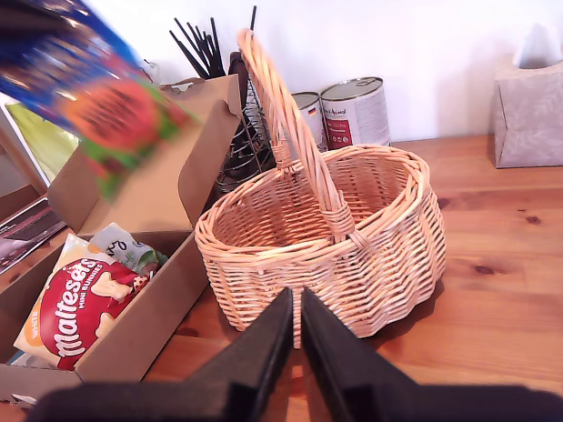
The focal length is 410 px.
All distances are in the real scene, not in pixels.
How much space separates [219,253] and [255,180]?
13.4 centimetres

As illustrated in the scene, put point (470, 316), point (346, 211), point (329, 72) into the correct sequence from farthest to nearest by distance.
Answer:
1. point (329, 72)
2. point (470, 316)
3. point (346, 211)

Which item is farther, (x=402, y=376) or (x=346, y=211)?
(x=346, y=211)

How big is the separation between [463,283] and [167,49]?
25.82 inches

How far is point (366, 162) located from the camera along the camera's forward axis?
419mm

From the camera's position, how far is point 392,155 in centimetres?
38.6

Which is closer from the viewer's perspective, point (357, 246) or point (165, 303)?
point (357, 246)

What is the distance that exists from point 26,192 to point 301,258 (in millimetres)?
899

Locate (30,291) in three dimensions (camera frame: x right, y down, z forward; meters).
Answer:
(-0.293, 0.094, 0.489)

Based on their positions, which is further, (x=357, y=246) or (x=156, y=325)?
(x=156, y=325)

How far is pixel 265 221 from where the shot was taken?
44.9 cm

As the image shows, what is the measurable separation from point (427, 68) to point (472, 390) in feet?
2.171

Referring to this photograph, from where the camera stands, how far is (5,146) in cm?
95.1

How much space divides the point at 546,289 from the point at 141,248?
41.5 centimetres

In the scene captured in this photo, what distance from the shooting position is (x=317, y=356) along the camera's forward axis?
0.304 ft

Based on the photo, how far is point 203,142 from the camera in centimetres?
50.3

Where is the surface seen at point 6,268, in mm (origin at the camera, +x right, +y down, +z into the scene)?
(-437, 92, 667)

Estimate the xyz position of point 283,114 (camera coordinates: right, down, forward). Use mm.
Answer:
(1, -62, 266)

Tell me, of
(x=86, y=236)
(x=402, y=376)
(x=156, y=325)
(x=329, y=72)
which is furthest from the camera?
(x=329, y=72)

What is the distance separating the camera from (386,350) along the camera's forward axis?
1.128ft

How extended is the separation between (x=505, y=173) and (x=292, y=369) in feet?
1.264

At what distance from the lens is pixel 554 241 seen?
404 millimetres

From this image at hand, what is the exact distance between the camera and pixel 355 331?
32.8 centimetres
